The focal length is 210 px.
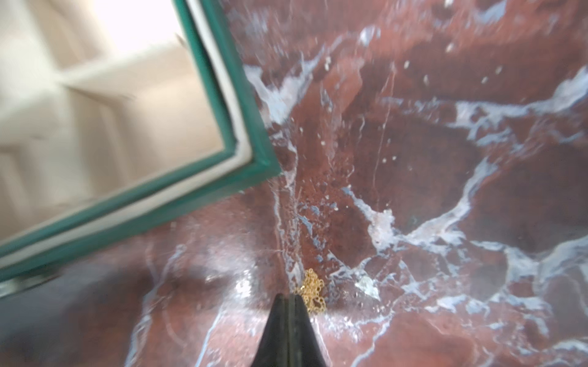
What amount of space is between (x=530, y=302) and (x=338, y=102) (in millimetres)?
156

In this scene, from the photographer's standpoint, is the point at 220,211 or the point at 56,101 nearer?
the point at 56,101

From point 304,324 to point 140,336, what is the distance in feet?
0.40

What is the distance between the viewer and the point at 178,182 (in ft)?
0.22

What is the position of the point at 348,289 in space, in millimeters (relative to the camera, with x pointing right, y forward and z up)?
(37, 124, -58)

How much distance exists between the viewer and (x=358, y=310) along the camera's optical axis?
12.4 centimetres

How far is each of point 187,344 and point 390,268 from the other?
0.13 metres

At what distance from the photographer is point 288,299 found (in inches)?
3.52

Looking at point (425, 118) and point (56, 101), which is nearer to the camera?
point (56, 101)

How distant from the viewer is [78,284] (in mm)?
132

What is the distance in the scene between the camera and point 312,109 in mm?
124

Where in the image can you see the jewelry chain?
[313, 291]

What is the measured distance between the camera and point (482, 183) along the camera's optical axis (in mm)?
120

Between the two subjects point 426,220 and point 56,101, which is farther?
point 426,220

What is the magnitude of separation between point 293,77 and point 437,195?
107 millimetres

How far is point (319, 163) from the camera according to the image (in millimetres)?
124

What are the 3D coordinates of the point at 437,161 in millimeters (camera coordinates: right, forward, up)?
(88, 121, 13)

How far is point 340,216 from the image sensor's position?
0.12m
